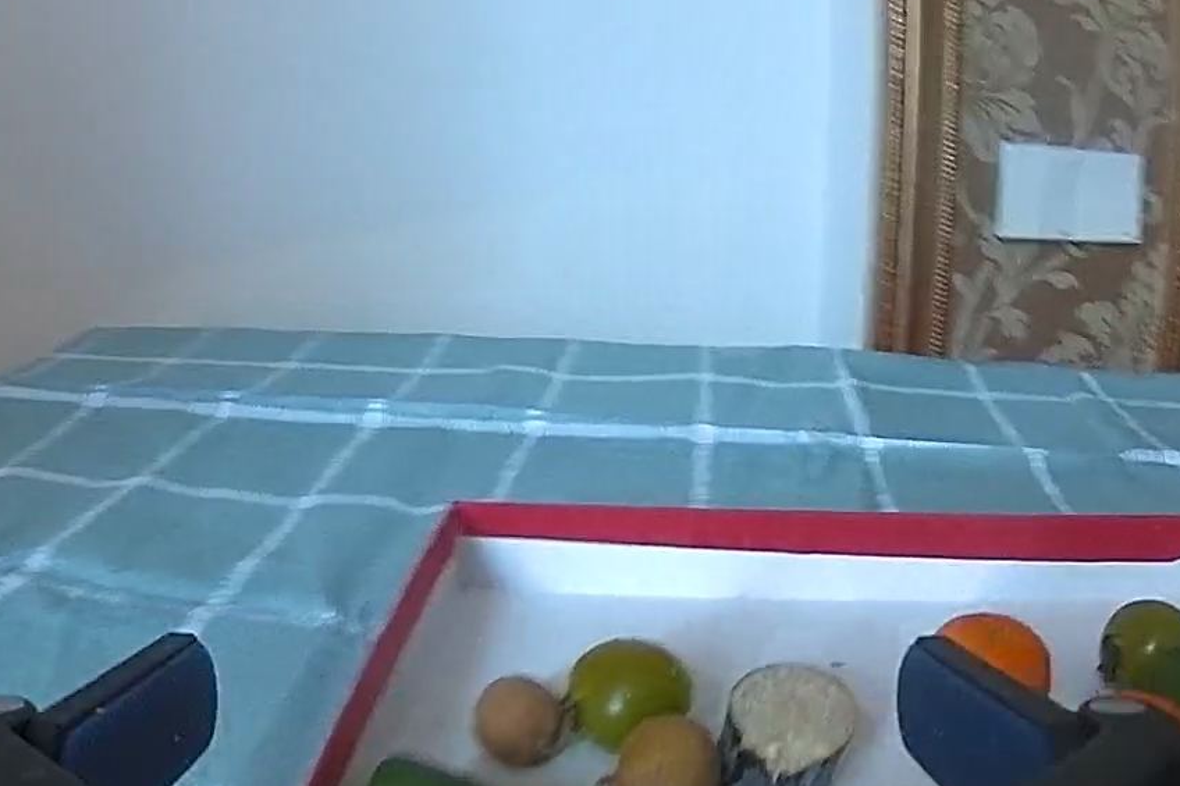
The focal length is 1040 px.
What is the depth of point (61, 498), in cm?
45.1
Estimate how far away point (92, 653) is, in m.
0.333
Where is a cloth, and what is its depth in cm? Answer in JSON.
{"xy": [251, 493], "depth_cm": 46.6}
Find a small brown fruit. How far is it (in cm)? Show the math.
Pixel: (514, 718)
Edge pixels: (484, 687), (551, 754)
Span in the image = √((551 − 484)² + (754 − 687)²) = 95 px
Actual span ≈ 2.7 cm
Depth = focal length × actual span / span in the image = 1040 × 2.7 / 95 = 29.6 cm
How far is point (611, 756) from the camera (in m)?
0.288
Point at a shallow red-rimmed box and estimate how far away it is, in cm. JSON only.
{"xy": [745, 587], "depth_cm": 37.3}
